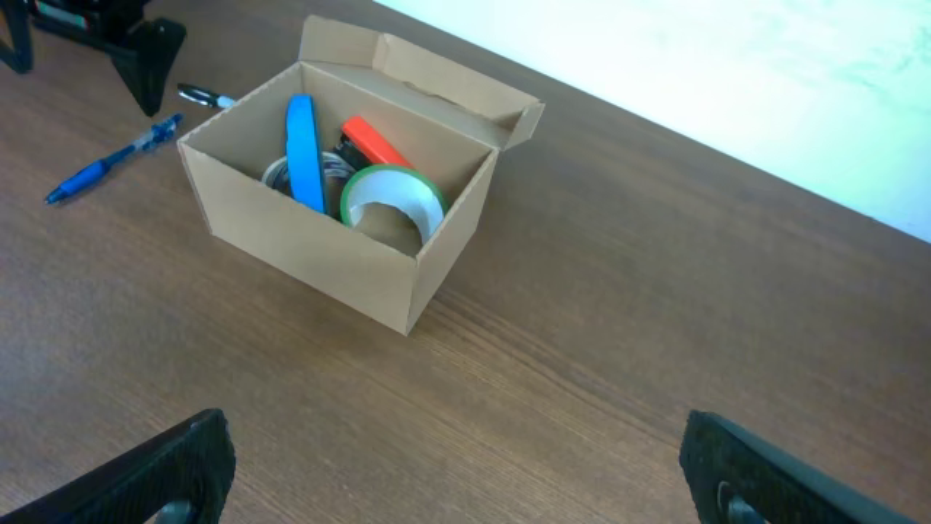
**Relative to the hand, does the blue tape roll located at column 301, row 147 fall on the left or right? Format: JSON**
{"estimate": "left"}

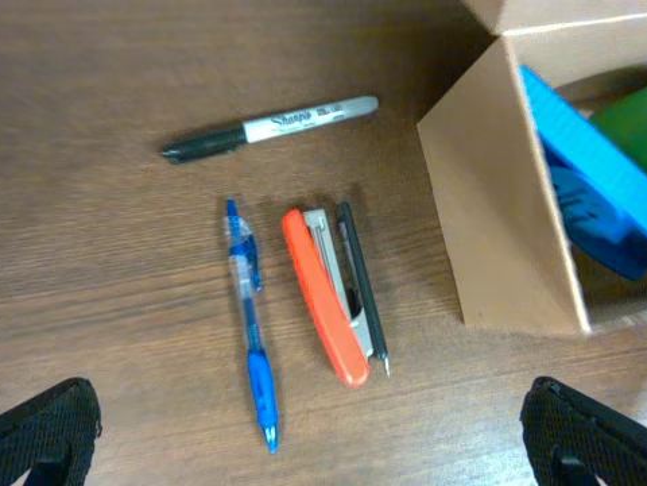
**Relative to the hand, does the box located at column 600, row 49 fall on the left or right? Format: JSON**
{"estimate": "right"}

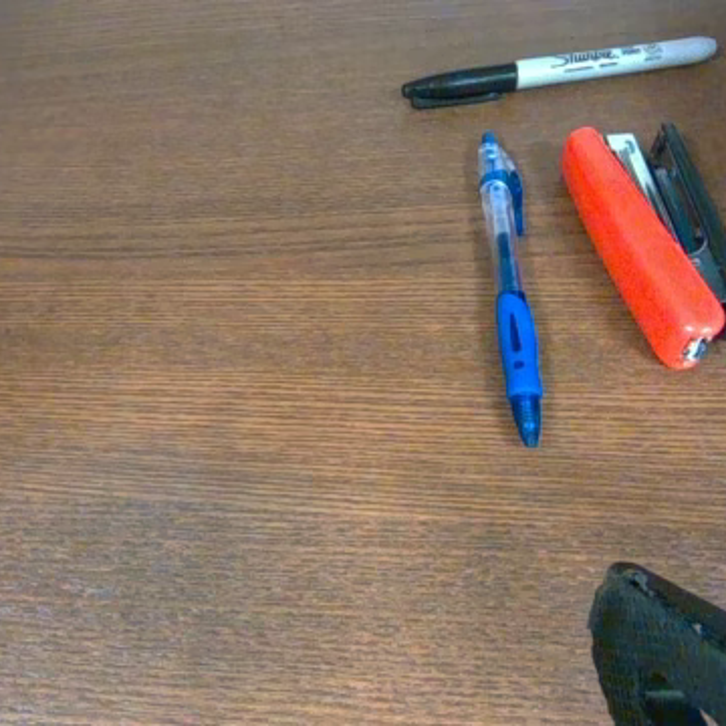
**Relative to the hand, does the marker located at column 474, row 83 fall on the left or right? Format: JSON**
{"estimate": "right"}

